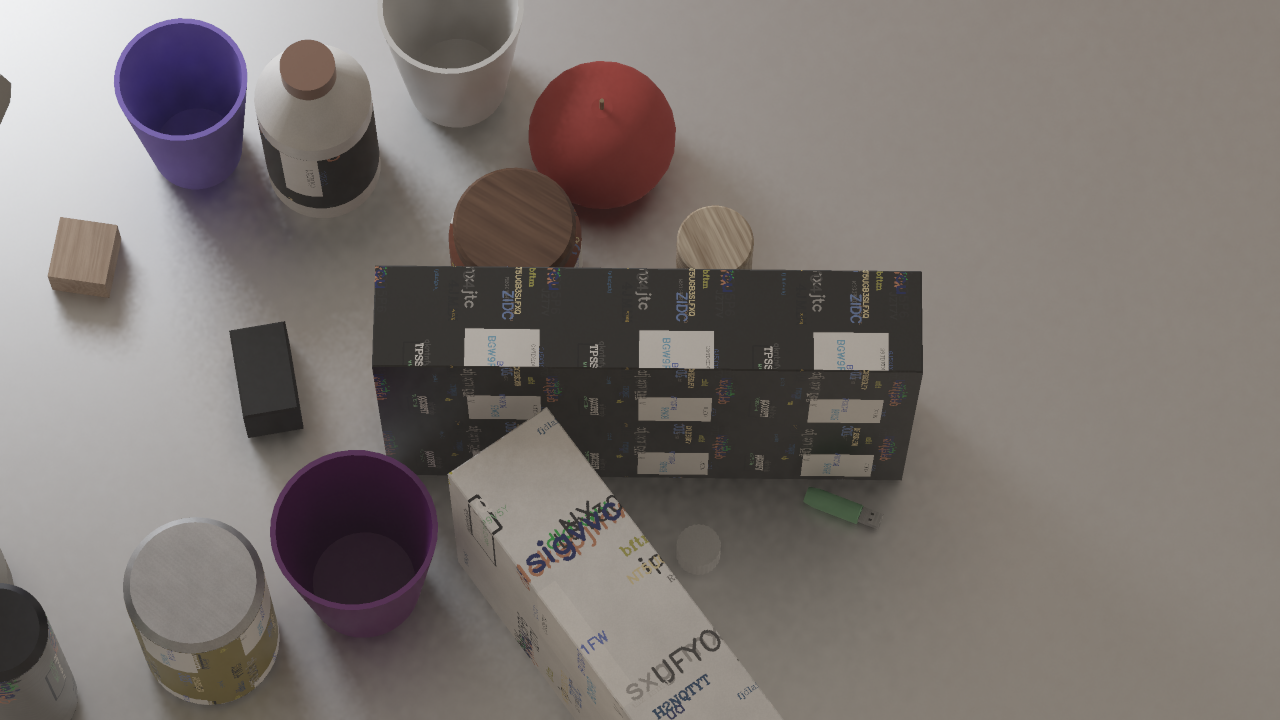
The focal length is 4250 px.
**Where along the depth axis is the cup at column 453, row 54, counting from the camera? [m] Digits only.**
2.43

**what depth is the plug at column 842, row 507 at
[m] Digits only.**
2.33

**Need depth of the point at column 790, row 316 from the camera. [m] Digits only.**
2.19

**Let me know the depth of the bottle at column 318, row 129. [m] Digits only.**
2.30

